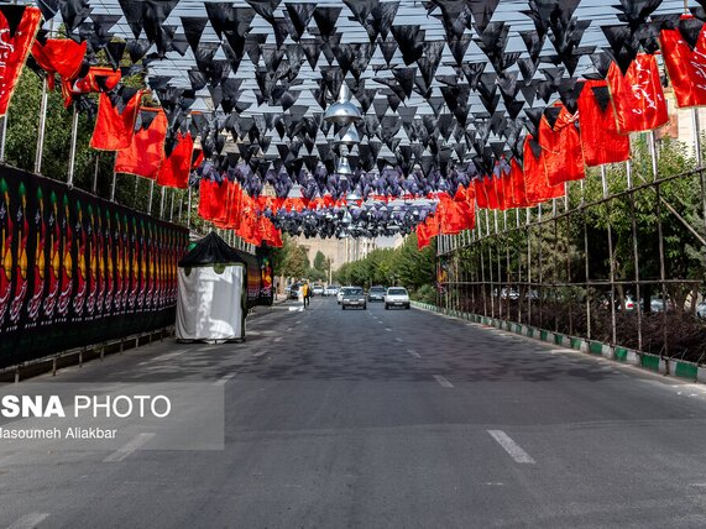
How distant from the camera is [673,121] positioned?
52.8 m

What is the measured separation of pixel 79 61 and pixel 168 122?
5.65m

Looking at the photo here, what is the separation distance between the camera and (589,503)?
19.1 feet

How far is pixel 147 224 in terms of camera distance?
2456 centimetres

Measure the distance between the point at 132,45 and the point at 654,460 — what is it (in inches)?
415

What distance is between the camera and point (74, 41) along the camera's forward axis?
13059mm

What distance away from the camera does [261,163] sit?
1080 inches

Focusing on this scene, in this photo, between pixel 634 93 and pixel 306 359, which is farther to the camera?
pixel 306 359

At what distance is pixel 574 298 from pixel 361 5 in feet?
74.8

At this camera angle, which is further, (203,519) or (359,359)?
(359,359)

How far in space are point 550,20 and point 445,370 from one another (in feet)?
25.4

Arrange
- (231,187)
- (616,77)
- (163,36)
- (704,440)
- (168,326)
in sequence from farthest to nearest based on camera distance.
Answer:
1. (231,187)
2. (168,326)
3. (616,77)
4. (163,36)
5. (704,440)

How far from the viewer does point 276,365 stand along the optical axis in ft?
56.1

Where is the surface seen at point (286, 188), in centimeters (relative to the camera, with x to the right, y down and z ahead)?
(-316, -360, 3590)

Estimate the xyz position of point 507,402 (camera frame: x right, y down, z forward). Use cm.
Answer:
(231, 206, 1140)

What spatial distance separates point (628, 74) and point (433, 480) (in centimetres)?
1135

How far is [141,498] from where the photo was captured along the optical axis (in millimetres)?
5964

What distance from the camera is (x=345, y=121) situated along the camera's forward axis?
15898mm

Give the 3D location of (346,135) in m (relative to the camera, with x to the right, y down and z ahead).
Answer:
(-0.16, -3.26, 19.16)

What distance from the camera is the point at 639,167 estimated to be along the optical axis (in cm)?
2987

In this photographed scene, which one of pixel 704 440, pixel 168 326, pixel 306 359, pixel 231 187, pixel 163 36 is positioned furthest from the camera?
pixel 231 187

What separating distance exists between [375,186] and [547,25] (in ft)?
86.1

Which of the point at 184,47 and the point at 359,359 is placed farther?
the point at 359,359
